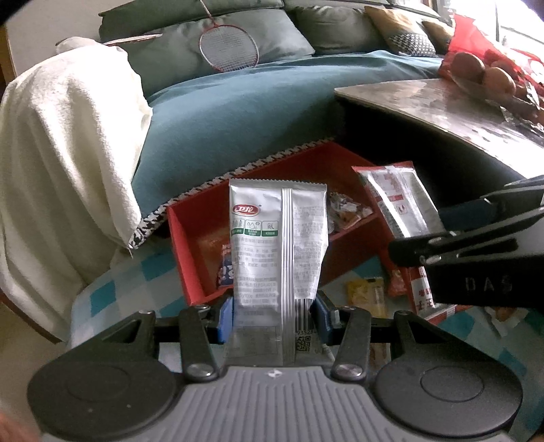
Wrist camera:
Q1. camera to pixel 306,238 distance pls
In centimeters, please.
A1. 15.5 centimeters.

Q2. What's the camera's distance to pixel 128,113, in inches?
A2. 13.5 inches.

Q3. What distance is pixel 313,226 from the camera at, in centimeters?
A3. 16.1 centimeters.

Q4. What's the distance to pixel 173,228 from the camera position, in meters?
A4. 0.302 meters.

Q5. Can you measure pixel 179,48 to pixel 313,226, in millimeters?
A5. 825 millimeters.

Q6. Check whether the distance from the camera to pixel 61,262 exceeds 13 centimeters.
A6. Yes.

